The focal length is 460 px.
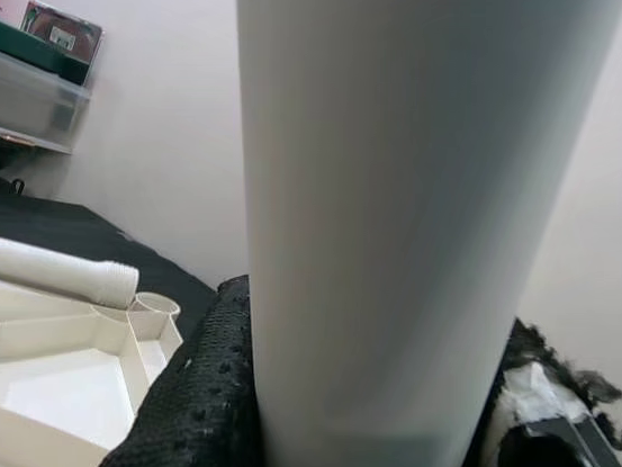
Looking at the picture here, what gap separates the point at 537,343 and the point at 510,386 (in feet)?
0.034

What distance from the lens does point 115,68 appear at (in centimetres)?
98.3

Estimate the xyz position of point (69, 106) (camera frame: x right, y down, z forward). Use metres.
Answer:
(-0.522, -0.274, 0.985)

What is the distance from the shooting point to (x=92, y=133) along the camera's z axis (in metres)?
0.990

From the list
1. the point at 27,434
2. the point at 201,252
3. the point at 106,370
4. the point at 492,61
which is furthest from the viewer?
the point at 201,252

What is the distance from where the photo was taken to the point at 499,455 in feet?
0.195

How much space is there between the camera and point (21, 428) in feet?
0.931

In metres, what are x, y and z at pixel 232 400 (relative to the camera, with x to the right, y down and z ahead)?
(-0.010, 0.021, 0.057)

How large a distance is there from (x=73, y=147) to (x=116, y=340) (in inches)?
28.01

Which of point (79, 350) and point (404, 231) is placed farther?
point (79, 350)

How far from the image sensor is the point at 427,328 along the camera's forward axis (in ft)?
0.195

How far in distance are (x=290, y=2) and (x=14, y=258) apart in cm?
50.0

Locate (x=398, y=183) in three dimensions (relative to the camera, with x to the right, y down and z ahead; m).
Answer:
(0.010, -0.005, 0.051)

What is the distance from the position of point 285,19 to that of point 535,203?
36 millimetres

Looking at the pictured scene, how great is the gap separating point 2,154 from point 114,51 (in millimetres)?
315

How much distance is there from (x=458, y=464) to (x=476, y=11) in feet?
0.189

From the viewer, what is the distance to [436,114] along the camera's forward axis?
0.048 metres

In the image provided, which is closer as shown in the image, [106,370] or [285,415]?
[285,415]

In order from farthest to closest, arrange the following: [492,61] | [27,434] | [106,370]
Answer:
[106,370], [27,434], [492,61]

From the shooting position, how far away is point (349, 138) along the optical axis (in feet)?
0.164

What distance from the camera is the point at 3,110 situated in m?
0.885

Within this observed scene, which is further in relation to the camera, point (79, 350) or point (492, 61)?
point (79, 350)

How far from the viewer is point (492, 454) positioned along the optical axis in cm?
6.1
